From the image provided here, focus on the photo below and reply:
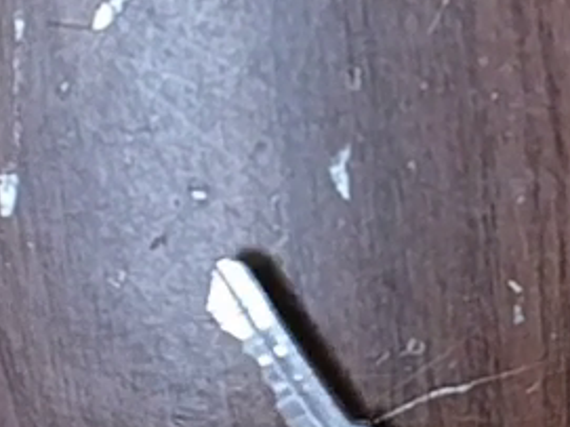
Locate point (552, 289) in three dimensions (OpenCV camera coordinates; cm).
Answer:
(3.4, 1.0, 8.7)

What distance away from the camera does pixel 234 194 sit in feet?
0.32

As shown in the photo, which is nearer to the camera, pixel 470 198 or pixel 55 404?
pixel 470 198

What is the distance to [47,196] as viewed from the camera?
0.10 meters

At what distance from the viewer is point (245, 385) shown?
0.329 feet

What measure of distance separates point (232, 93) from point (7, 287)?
0.05m

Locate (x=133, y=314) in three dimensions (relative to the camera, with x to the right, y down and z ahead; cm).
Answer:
(-2.2, 1.5, 10.3)

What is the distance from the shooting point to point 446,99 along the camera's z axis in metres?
0.09

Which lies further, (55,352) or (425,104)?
(55,352)

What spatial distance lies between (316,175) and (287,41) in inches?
0.71

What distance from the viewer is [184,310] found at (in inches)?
3.98

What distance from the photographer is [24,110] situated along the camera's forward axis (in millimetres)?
104

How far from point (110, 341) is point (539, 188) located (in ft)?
0.21

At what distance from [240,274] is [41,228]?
33mm

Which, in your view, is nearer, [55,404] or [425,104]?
[425,104]

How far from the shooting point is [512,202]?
87 millimetres

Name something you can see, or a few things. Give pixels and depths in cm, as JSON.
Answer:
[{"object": "silver key", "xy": [308, 398], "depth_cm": 9.8}]

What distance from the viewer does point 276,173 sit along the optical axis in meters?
0.10
